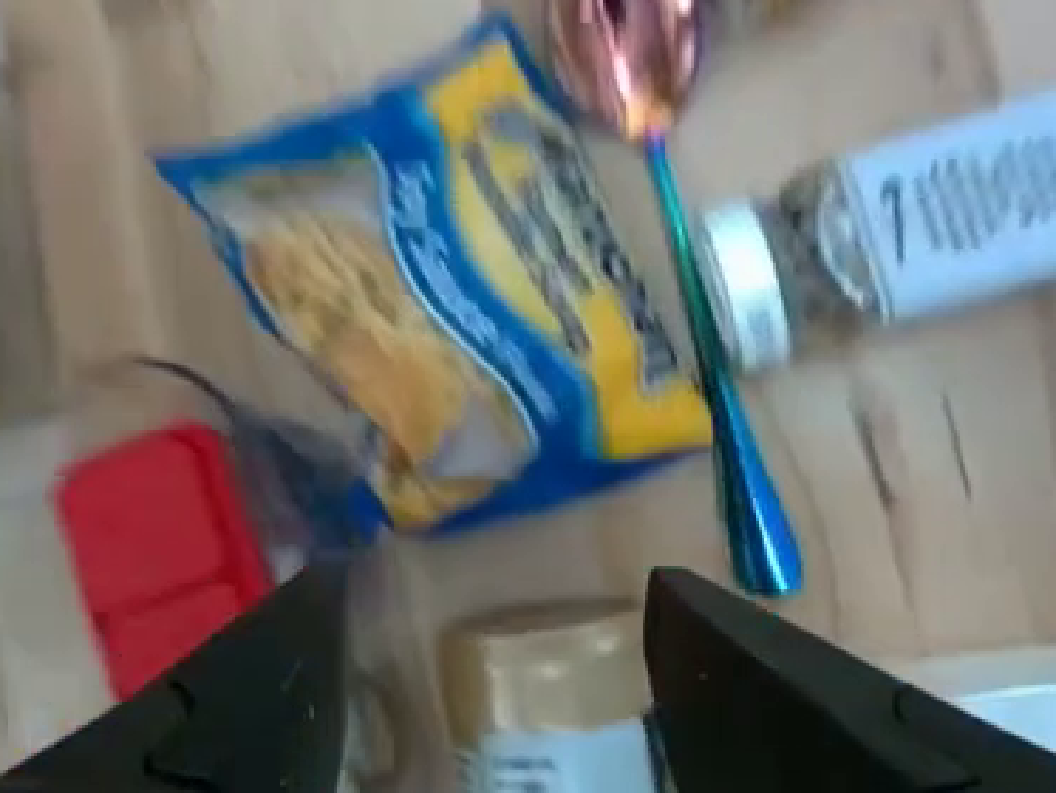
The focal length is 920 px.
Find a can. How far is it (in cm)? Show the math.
Position in the image: (544, 754)
Endpoints: (466, 792), (649, 771)
Apparent size = √((649 − 466)² + (792 − 771)²) = 184 px
Actual size ≈ 4.7 cm
Distance from the camera = focal length × actual size ÷ apparent size = 920 × 4.7 ÷ 184 = 23.5 cm
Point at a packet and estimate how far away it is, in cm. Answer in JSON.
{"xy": [445, 270], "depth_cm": 23.6}
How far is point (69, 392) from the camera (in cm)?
32.8
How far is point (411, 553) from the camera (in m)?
0.292
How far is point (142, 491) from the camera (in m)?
0.221
